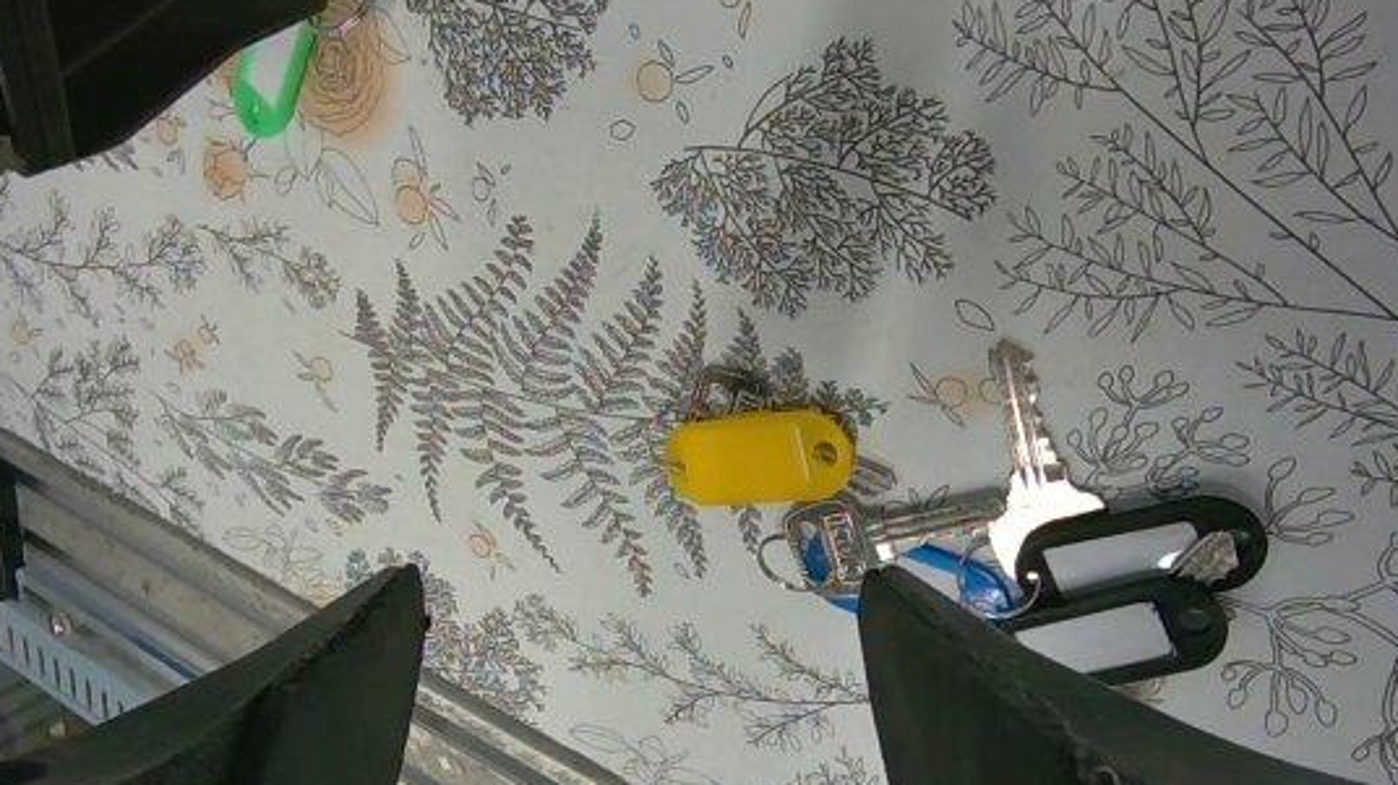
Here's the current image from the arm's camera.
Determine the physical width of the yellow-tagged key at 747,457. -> About 0.022 m
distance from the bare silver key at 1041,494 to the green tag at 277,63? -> About 0.227 m
